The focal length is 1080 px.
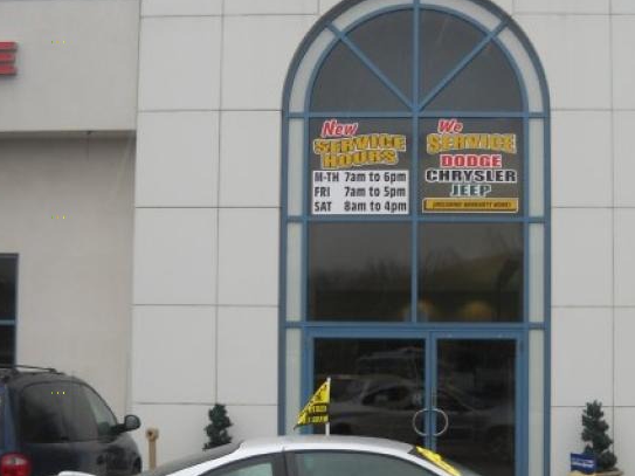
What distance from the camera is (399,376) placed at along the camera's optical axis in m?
13.4

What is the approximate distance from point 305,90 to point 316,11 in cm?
103

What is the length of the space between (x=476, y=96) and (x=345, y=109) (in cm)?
167

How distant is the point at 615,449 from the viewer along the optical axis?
13.0 meters

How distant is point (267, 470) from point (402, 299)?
6599 millimetres

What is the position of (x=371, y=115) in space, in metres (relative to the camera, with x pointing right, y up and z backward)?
(0.69, 1.55, -13.69)

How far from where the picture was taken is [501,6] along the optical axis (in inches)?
537

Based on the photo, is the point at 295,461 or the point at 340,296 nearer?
the point at 295,461

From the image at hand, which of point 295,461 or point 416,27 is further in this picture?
point 416,27

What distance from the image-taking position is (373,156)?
13.6m

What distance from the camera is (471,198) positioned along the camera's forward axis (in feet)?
44.0

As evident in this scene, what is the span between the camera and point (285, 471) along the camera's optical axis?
702cm

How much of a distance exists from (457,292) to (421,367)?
40.7 inches

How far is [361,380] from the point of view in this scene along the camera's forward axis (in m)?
13.4

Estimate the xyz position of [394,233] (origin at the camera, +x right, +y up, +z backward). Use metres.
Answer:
(0.97, 0.06, -13.52)

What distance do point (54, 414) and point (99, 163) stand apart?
572 centimetres

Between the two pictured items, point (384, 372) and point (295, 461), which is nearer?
point (295, 461)

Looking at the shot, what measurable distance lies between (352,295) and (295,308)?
2.44 feet

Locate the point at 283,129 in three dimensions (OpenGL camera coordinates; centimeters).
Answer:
(-42, 138, -1383)

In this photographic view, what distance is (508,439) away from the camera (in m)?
13.2

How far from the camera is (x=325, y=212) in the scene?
13.7 metres
